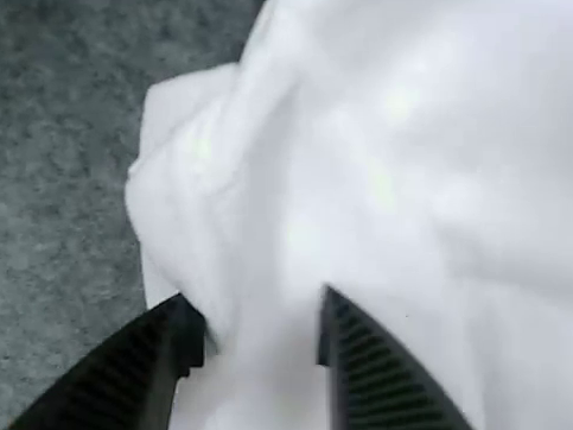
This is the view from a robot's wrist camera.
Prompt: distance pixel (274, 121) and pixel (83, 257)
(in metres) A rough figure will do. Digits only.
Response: 0.06

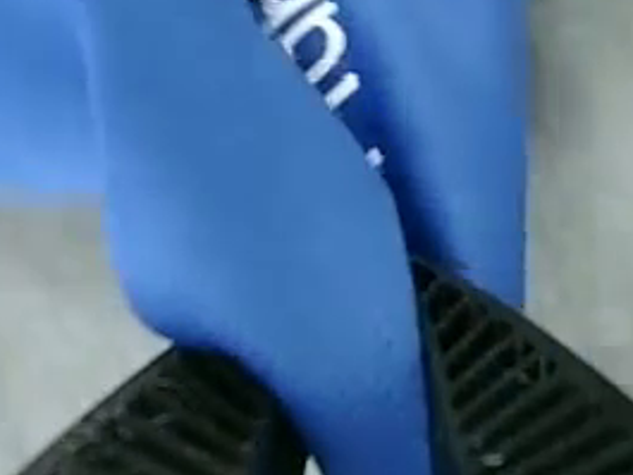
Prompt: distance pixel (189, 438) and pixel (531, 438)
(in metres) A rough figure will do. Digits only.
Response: 0.03

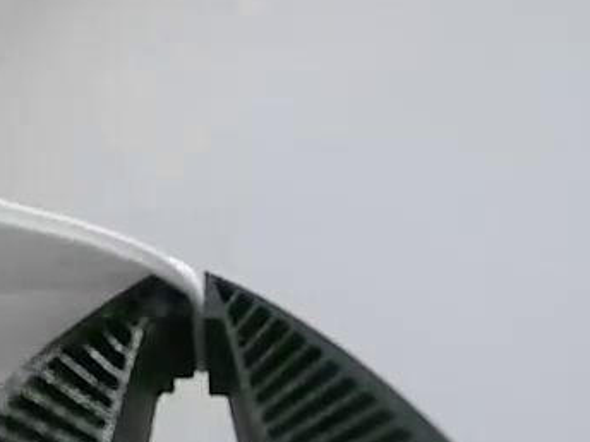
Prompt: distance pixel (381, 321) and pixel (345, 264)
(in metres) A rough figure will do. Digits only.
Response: 0.04

